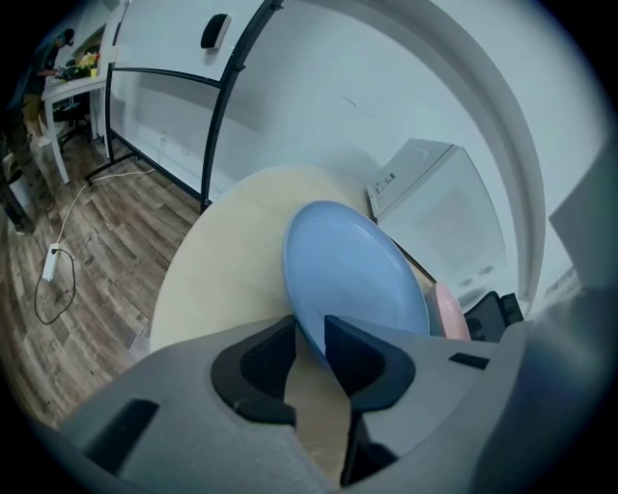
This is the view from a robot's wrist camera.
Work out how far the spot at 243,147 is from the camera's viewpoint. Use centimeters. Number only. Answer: 62.5
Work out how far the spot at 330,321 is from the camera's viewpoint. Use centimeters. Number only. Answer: 9.7
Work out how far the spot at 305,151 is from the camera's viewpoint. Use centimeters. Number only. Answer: 59.0
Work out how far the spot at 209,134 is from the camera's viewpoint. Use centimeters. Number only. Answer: 33.0
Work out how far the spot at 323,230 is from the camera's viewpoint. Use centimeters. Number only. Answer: 19.0
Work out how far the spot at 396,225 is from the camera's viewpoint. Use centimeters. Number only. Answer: 29.2
